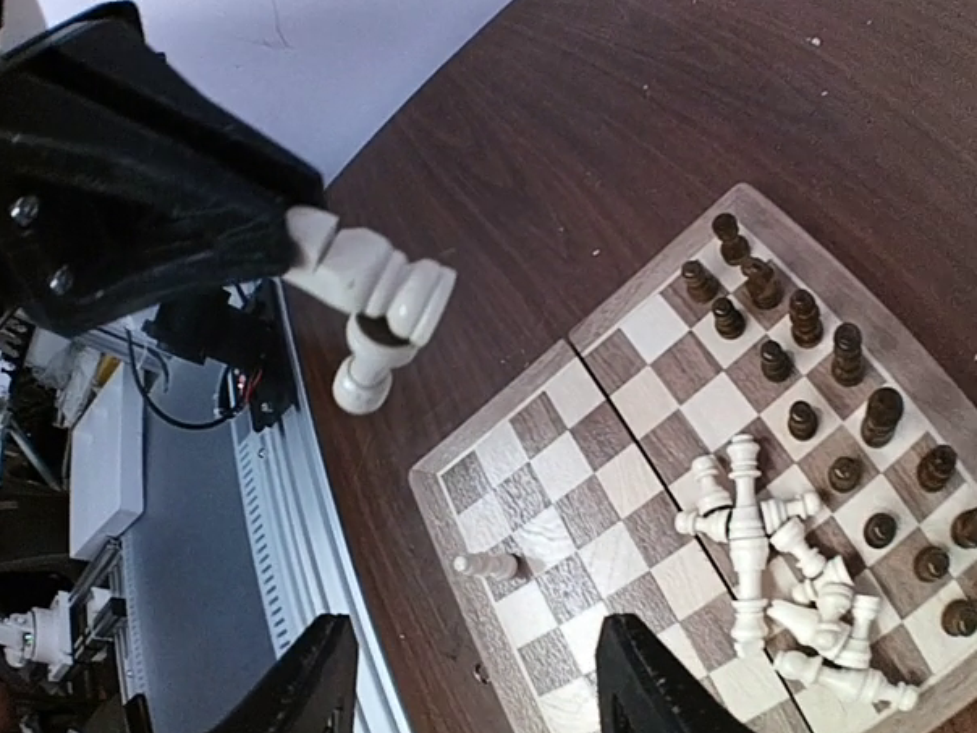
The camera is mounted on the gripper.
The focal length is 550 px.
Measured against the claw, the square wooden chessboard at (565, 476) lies right.
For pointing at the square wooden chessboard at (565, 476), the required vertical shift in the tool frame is down.
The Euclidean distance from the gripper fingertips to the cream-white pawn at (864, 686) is 7 in.
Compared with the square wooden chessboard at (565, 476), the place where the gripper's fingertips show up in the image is lower.
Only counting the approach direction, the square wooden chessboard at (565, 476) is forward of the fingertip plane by 7 in.
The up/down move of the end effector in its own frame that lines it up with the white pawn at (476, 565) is 5 in down.
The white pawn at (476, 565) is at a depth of 11 in.
